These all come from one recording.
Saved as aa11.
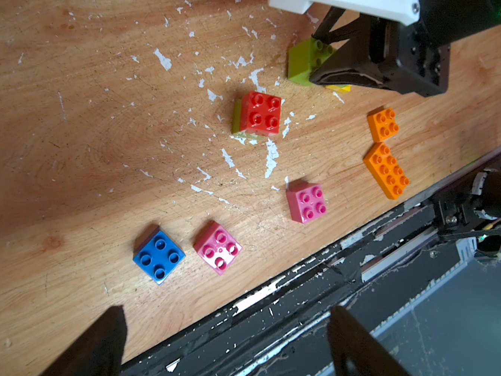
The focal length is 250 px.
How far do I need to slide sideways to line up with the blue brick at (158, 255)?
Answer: 5.6 cm to the left
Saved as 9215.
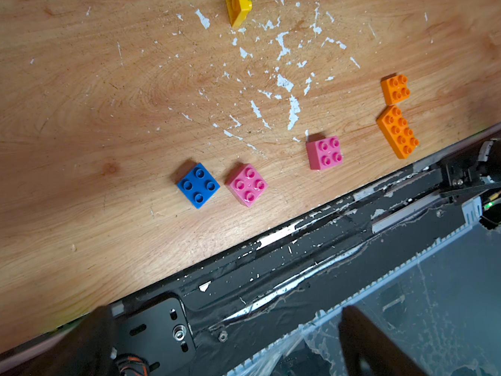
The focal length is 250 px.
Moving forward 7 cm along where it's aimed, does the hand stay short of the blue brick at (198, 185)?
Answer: Yes
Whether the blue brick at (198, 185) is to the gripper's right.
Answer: No
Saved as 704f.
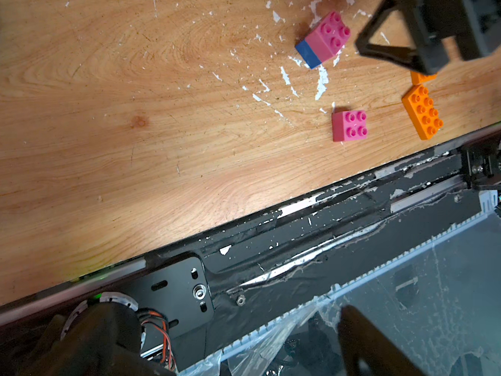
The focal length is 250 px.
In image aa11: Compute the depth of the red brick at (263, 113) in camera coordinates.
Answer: 22.4 cm
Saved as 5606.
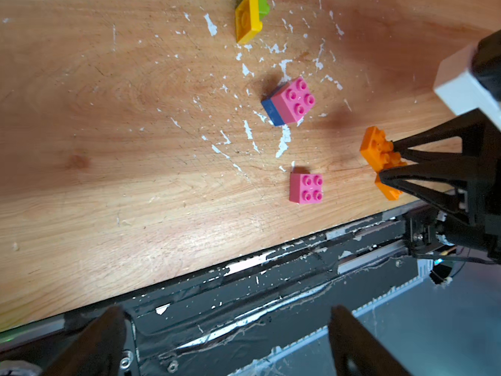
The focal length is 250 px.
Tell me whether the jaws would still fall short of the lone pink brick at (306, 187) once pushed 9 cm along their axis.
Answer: Yes
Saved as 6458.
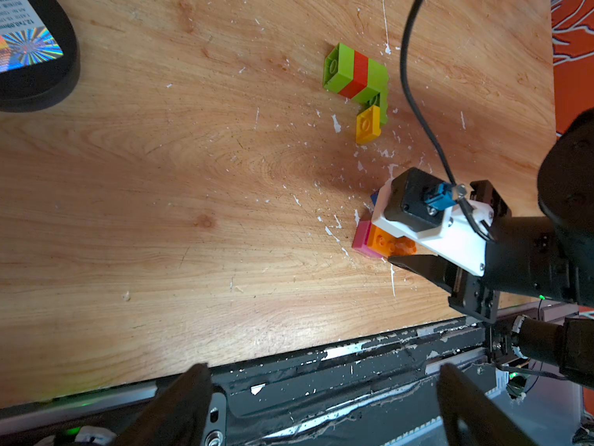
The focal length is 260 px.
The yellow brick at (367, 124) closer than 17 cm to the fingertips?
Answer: No
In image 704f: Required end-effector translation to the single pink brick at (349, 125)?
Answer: 14.1 cm to the right, 0.7 cm up, 21.6 cm forward
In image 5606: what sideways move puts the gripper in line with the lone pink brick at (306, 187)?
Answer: 9.3 cm to the right
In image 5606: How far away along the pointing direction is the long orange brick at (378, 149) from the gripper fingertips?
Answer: 18.8 cm
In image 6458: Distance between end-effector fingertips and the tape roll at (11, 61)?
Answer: 24.2 cm
